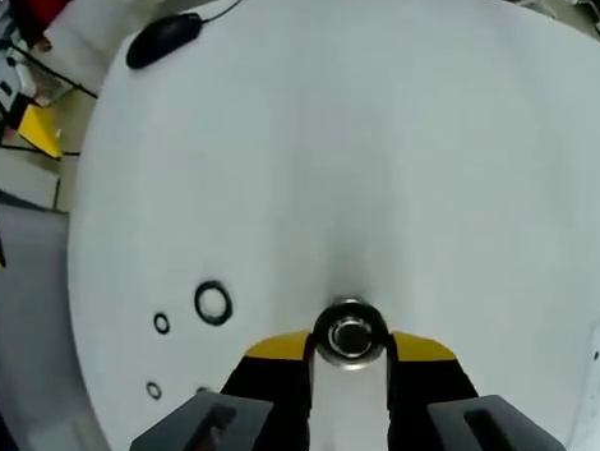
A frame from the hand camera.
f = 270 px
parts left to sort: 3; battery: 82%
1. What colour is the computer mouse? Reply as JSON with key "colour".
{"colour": "black"}
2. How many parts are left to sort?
There are 3 parts left to sort.
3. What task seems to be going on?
picking up ring-shaped parts
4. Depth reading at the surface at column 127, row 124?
0.246 metres
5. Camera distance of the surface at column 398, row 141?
0.193 metres
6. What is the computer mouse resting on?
the white table
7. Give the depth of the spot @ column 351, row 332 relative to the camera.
0.117 metres
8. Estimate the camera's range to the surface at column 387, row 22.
0.215 metres
